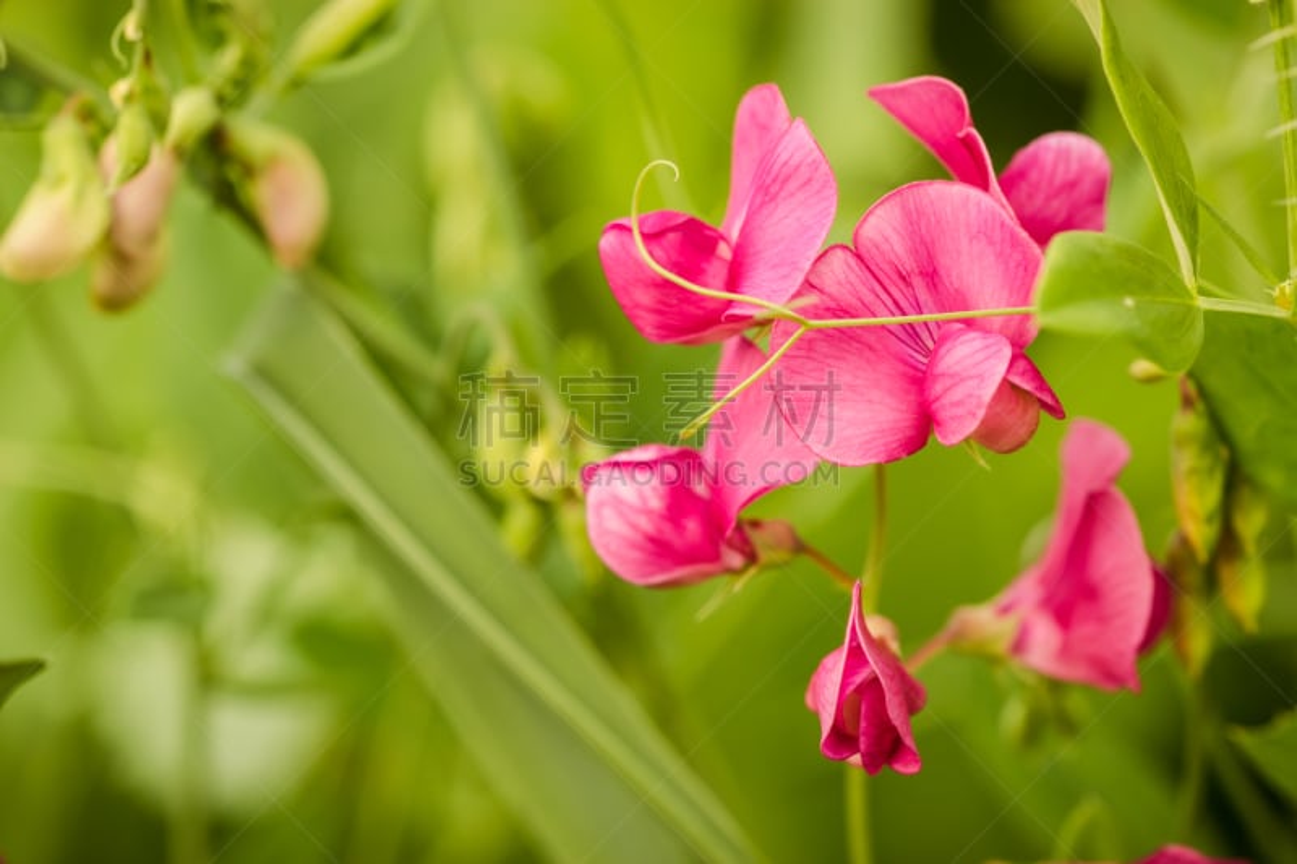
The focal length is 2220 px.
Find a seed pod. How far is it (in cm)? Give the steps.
Position in the image: (1197, 472)
Edges: (1187, 378), (1205, 563)
Span in the image = √((1205 − 1187)² + (563 − 378)²) = 186 px
Actual span ≈ 1.4 cm
Depth = focal length × actual span / span in the image = 2220 × 1.4 / 186 = 16.7 cm
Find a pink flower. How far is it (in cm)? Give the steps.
Position in the image: (918, 359)
Edges: (840, 462), (996, 206)
Span in the image = √((996 − 840)² + (462 − 206)²) = 300 px
Actual span ≈ 2.1 cm
Depth = focal length × actual span / span in the image = 2220 × 2.1 / 300 = 15.5 cm
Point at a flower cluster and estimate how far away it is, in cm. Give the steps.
Position in the image: (884, 389)
Edges: (762, 88), (918, 769)
Span in the image = √((918 − 762)² + (769 − 88)²) = 699 px
Actual span ≈ 5.0 cm
Depth = focal length × actual span / span in the image = 2220 × 5.0 / 699 = 15.9 cm
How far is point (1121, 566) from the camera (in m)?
0.18
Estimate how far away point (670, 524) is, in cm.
16.7
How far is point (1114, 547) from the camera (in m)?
0.18
